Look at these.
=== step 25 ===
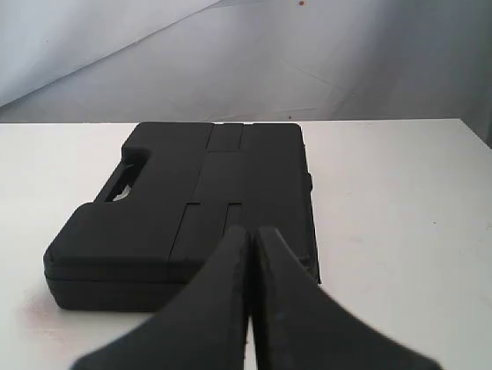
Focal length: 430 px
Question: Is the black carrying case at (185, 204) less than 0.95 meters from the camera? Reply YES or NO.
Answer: YES

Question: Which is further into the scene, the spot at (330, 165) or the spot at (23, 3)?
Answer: the spot at (23, 3)

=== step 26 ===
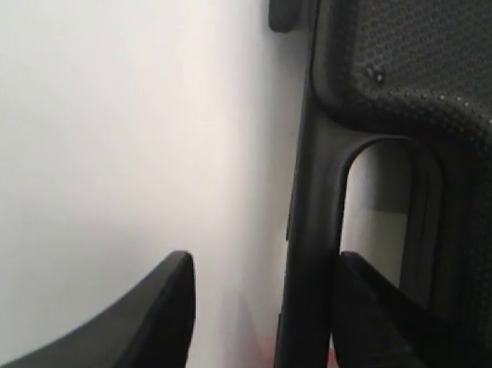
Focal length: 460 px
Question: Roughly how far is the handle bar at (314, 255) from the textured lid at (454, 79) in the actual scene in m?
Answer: 0.054 meters

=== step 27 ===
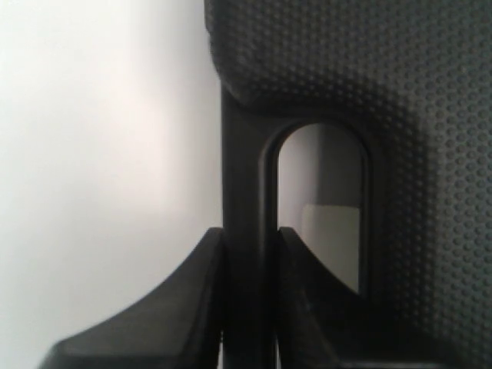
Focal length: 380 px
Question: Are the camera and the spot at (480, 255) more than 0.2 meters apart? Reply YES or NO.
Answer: NO

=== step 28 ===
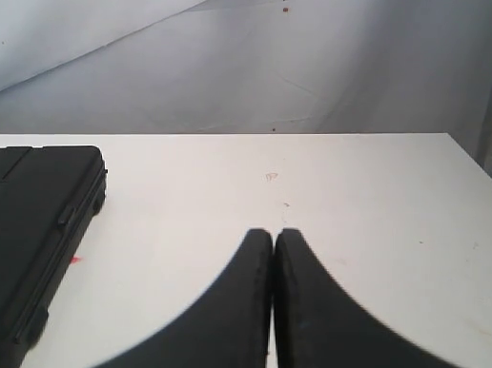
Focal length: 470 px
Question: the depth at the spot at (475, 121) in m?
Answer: 1.021 meters

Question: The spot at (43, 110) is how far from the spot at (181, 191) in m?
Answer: 0.557 meters

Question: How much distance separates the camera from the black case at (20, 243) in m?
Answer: 0.381 meters

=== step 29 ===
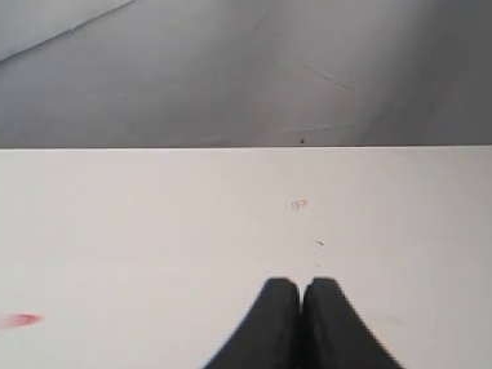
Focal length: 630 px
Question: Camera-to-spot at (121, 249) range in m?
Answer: 0.528 meters

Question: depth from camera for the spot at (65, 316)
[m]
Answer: 0.455 meters

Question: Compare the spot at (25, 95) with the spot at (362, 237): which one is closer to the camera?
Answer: the spot at (362, 237)

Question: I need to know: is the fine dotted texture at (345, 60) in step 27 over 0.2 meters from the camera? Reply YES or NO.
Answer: NO

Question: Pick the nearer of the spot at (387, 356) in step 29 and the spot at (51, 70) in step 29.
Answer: the spot at (387, 356) in step 29

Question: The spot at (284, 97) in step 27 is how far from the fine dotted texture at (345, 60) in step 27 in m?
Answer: 0.015 meters

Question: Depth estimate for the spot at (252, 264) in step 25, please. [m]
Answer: 0.103 meters

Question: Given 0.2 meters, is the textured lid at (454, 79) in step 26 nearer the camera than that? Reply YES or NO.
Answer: YES

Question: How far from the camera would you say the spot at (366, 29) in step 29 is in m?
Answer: 0.935 meters

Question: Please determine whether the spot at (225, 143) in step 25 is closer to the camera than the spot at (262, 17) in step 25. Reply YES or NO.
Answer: YES

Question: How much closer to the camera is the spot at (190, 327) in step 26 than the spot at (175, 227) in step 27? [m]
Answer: 0.035 meters

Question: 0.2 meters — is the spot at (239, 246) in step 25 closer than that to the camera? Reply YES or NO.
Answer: YES

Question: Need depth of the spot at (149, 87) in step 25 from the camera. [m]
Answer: 0.962 meters

